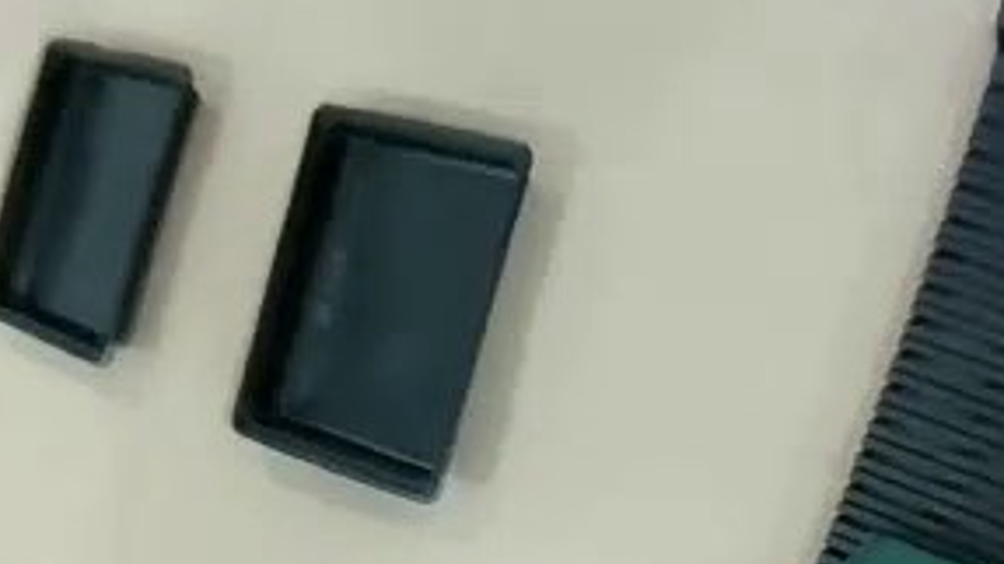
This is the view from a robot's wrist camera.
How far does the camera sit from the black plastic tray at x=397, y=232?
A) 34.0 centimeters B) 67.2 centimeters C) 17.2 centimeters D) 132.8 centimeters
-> B
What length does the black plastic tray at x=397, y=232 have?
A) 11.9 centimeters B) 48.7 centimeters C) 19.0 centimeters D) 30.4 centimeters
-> C
